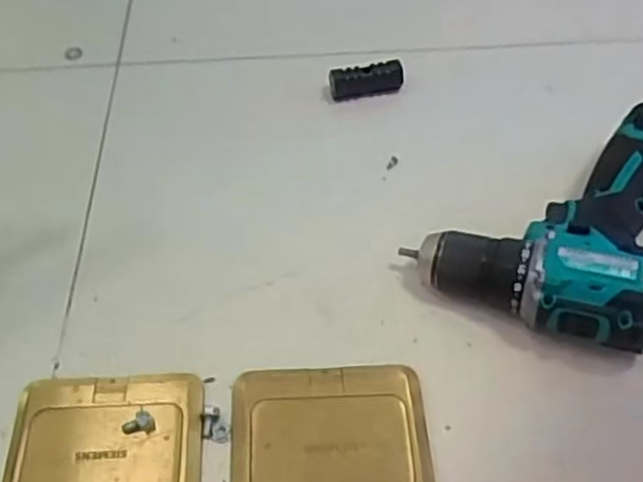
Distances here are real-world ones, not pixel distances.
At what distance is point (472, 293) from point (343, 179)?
0.513 feet

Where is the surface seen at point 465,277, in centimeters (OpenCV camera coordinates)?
(9.5, 2.4, 47.0)

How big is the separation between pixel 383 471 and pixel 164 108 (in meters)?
0.370

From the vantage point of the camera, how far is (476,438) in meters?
0.428

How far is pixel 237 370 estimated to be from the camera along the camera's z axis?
17.81 inches

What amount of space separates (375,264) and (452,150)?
136mm

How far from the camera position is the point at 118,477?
40.4 cm

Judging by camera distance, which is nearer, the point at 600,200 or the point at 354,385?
the point at 354,385

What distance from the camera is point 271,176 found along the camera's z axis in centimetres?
58.1

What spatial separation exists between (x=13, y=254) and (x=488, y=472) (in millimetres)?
365

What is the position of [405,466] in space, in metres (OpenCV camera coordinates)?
(0.049, 0.132, 0.410)

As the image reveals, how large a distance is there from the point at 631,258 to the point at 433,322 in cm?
12.7

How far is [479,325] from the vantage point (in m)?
0.471

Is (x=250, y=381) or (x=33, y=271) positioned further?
(x=33, y=271)

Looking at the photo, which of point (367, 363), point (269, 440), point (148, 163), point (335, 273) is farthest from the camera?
point (148, 163)

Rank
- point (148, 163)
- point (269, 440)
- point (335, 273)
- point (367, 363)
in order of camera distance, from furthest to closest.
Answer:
point (148, 163), point (335, 273), point (367, 363), point (269, 440)

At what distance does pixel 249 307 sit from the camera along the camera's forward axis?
48.6cm

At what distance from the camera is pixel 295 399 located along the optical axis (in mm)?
435

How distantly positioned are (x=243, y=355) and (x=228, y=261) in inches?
3.38

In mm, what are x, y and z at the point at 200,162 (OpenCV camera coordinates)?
(-101, -66, 585)

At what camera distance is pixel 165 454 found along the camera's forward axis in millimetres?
413

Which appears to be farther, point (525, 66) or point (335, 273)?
point (525, 66)

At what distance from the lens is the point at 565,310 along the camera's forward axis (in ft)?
1.425
